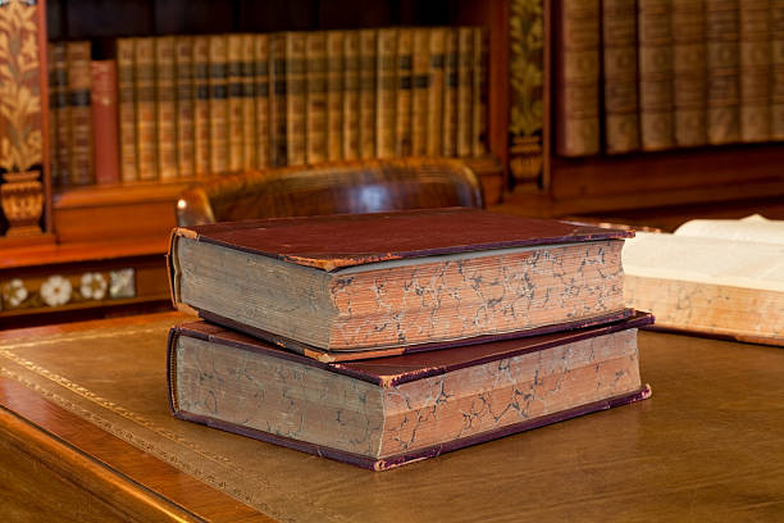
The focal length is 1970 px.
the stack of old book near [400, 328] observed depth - 138.1 cm
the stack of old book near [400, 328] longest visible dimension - 34.7 cm
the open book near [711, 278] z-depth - 168.1 cm
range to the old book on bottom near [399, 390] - 135.1 cm
